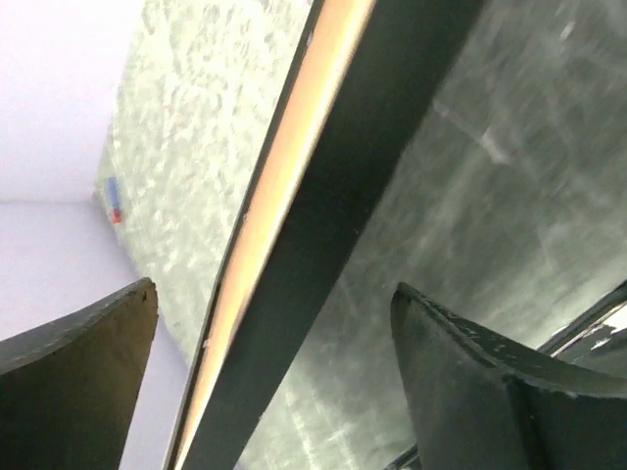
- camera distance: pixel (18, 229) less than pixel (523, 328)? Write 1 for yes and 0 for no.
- 0
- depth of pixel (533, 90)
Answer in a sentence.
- The depth is 30.1 cm.
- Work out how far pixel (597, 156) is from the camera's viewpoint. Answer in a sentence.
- It's 28.0 cm away.
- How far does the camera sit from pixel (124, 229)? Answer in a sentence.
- It's 74.5 cm away.
